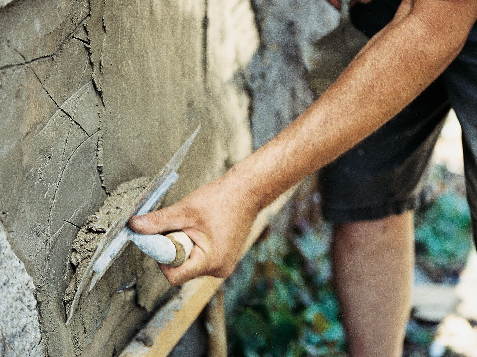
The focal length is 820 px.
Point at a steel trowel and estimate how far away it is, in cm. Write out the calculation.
Location: (146, 243)
Edges: (67, 322), (199, 125)
Size in the image = √((199 − 67)² + (322 − 125)²) = 237 px
Physical size ≈ 24.9 cm
Depth = focal length × physical size / size in the image = 820 × 24.9 / 237 = 86.2 cm
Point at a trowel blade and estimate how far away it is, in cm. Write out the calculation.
Location: (123, 221)
Edges: (66, 322), (199, 125)
Size in the image = √((199 − 66)² + (322 − 125)²) = 238 px
Physical size ≈ 25.1 cm
Depth = focal length × physical size / size in the image = 820 × 25.1 / 238 = 86.5 cm
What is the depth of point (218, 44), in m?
1.200
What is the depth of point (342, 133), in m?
0.937
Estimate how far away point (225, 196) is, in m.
0.925
